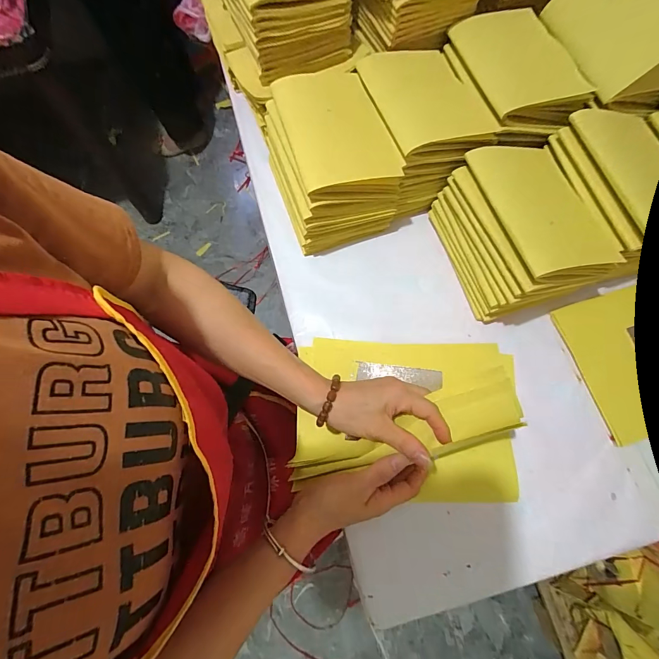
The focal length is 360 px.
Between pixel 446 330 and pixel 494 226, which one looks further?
pixel 446 330

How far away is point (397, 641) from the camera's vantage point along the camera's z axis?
110.2 centimetres

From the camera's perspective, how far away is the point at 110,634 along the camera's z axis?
0.499 ft

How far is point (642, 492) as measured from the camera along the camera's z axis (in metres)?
0.38

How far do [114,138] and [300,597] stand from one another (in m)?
1.99

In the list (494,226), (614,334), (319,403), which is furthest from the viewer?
(614,334)

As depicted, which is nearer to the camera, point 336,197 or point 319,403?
point 319,403

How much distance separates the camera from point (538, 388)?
16.33 inches

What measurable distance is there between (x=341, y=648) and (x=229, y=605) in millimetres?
1082

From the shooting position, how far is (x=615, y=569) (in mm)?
770

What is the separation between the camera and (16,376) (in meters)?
0.14

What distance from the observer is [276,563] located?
31.2cm

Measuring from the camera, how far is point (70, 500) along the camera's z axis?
0.15m

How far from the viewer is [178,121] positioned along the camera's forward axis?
1.96 metres

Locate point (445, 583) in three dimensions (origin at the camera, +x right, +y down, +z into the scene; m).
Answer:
(0.115, 0.253, 0.358)

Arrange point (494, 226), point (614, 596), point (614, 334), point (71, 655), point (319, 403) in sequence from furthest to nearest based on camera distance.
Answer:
point (614, 596) > point (614, 334) > point (494, 226) > point (319, 403) > point (71, 655)

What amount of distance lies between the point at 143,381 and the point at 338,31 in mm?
460

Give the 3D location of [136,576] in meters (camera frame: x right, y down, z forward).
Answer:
(-0.088, 0.113, 0.165)

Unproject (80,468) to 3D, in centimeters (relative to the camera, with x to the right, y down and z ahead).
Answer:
(-11.0, 6.1, 15.9)

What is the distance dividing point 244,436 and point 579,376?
395 millimetres

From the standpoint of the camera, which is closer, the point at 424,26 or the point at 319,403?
the point at 319,403

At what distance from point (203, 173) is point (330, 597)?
1755mm

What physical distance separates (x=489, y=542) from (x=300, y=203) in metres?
0.41
